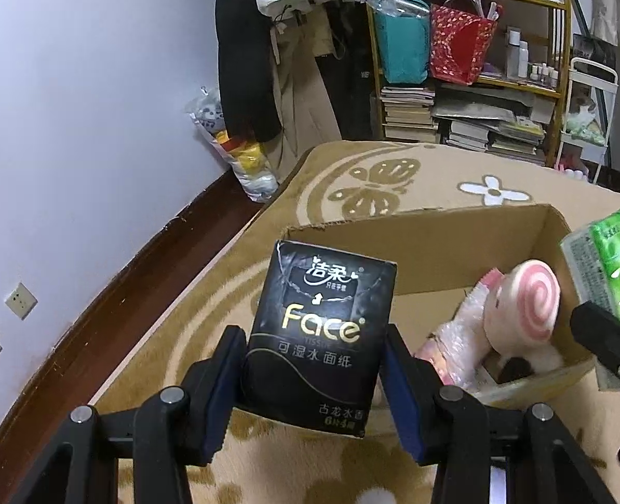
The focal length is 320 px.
depth of point column 388, row 386
Measure in mm. No need to be exact. Number only.
95
Of point column 176, row 264 and point column 413, row 419, which one is farther from the camera?
point column 176, row 264
What's the z-distance of point column 185, row 74 from the camera, in mm? No need to be exact. Number only.
954
Of point column 173, row 102 and point column 417, row 362, which is a longer way from the camera?
point column 173, row 102
Give me the depth of point column 253, row 269. Measure in mm. No need to be exact. Number only.
399
